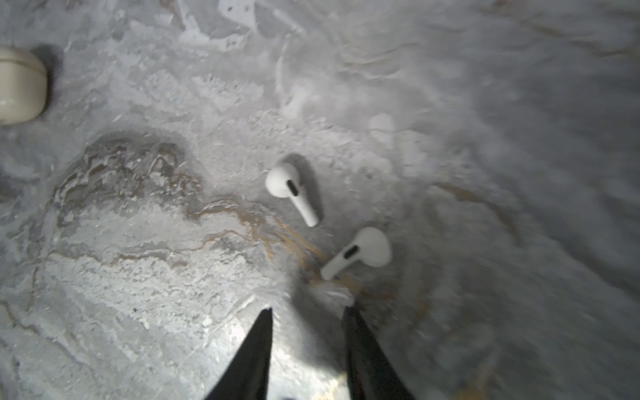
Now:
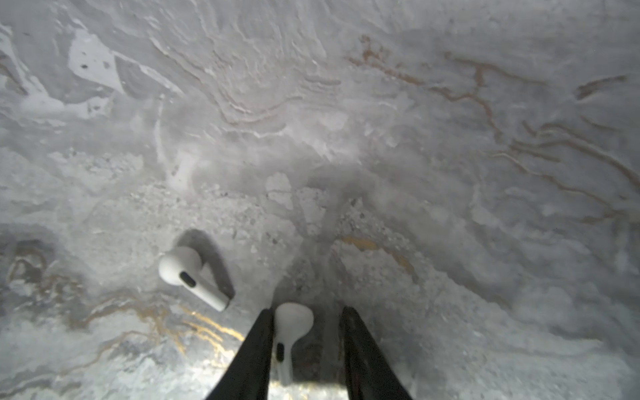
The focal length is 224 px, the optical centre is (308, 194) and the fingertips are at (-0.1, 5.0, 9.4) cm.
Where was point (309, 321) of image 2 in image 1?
[385, 251]
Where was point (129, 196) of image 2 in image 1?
[247, 118]
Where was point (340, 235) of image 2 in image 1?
[438, 181]
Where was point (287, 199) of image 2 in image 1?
[388, 139]
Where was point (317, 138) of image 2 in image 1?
[430, 84]
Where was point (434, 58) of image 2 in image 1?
[583, 9]
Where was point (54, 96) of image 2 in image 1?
[203, 31]
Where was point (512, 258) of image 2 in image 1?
out of view
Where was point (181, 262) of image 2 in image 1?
[288, 173]
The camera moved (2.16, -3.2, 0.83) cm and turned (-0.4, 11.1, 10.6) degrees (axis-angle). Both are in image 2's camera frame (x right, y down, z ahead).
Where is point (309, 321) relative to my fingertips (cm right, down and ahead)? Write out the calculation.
Same point in image 1: (385, 251)
Lens distortion: small
Without the rotation = (385, 251) rotated by (0.4, -11.1, -10.6) degrees = (348, 236)
Parallax in y = 236 − 321 = -85 px
Pixels from centre = 236 − 194 = 42 px
Depth = (focal length × move down − pixels from centre × move ahead) / parallax = (224 × (-3.2) − 42 × 0.83) / (-85) = (-716.8 − 34.86) / (-85) = -751.66 / (-85) = 8.8 cm
Right of the camera ≈ 0.0 cm
Down from the camera ≈ 4.7 cm
From the fingertips = (right, down, depth) − fingertips = (0.0, 4.7, 8.8) − (-0.1, 5.0, 9.4) = (0.1, -0.3, -0.6) cm
Between the fingers? yes
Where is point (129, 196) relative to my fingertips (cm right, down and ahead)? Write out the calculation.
Same point in image 1: (247, 118)
Lens distortion: small
Without the rotation = (247, 118) rotated by (0.4, -11.1, -10.6) degrees = (182, 128)
Parallax in y = 128 − 196 = -68 px
Pixels from centre = 128 − 194 = -66 px
Depth = (focal length × move down − pixels from centre × move ahead) / parallax = (224 × (-3.2) − (-66) × 0.83) / (-68) = (-716.8 − (-54.78)) / (-68) = -662.02 / (-68) = 9.7 cm
Right of the camera = (x − centre x) × depth / focal length = (129 − 308) × 9.7 / 224 = -7.8 cm
Down from the camera = (y − centre y) × depth / focal length = (196 − 194) × 9.7 / 224 = 0.1 cm
From the fingertips = (right, down, depth) − fingertips = (-7.8, 0.1, 9.7) − (-0.1, 5.0, 9.4) = (-7.7, -4.9, 0.3) cm
Between the fingers? no
